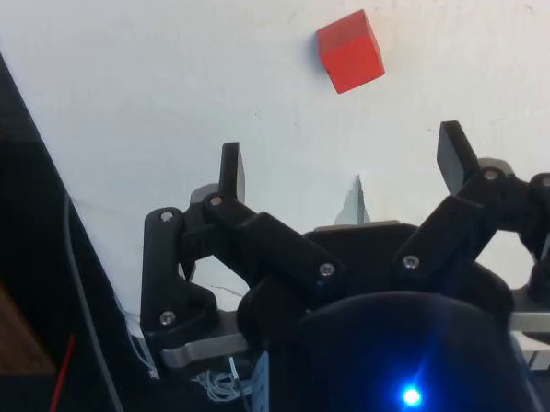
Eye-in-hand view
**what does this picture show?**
an open black robot gripper over a white surface with a small red block on it.

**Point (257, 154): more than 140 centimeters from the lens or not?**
Nope

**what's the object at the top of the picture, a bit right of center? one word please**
block

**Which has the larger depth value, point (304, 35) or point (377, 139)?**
point (377, 139)

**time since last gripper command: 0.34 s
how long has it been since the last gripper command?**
it's been 0.34 s since the last gripper command.

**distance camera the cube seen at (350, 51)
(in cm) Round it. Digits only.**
53

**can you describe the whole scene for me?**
a black robot gripper with two open fingers reaches over a white surface, and a small red block sits ahead of it. a blue light glows on the gripper's body. to the left, past the edge of the surface, it's dark with a few cables visible.

